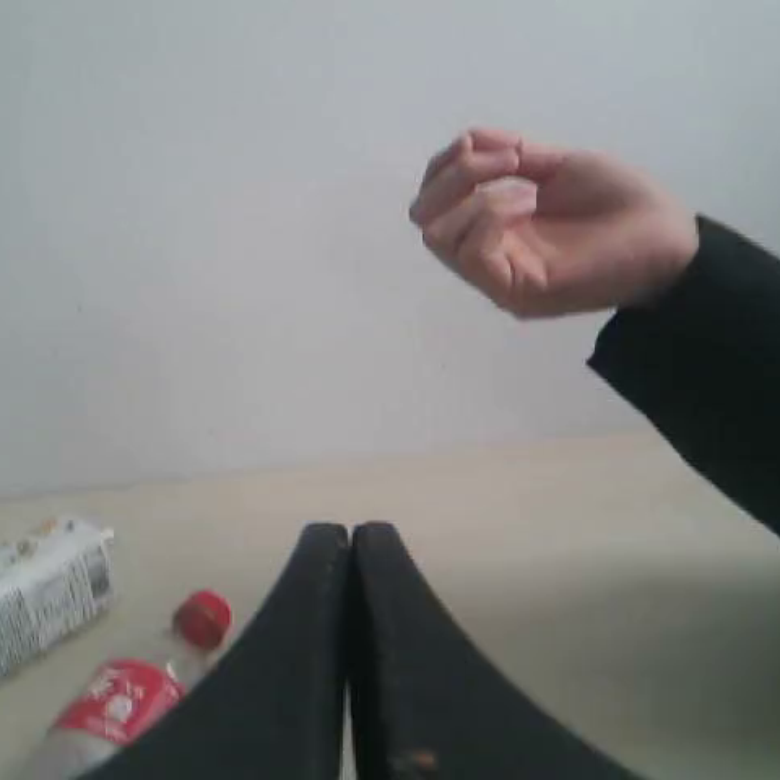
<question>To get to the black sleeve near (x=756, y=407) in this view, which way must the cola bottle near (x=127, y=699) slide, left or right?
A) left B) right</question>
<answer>B) right</answer>
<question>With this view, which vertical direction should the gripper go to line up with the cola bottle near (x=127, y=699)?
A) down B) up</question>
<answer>A) down</answer>
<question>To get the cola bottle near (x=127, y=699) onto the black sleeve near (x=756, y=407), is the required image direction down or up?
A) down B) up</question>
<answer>B) up</answer>
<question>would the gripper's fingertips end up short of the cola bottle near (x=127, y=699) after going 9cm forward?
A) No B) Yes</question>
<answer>B) Yes</answer>
